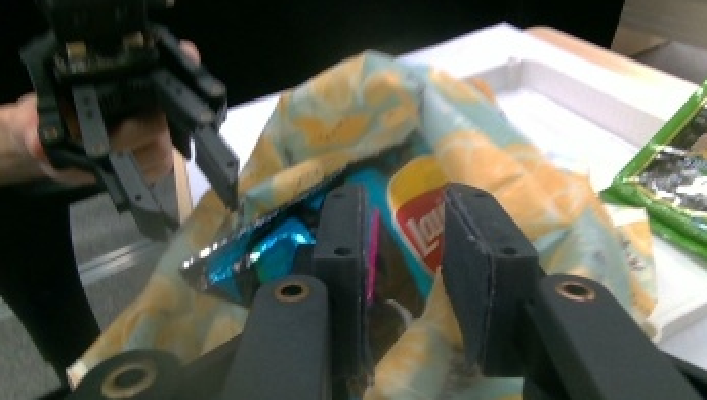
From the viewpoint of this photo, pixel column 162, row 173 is 299 mm away.
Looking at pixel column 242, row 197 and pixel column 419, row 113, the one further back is pixel column 242, row 197.
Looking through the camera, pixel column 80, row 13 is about 220 mm away.
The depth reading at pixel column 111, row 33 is 236 mm.
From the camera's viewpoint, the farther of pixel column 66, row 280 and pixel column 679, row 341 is pixel column 66, row 280.
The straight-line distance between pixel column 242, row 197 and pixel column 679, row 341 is 265 mm.
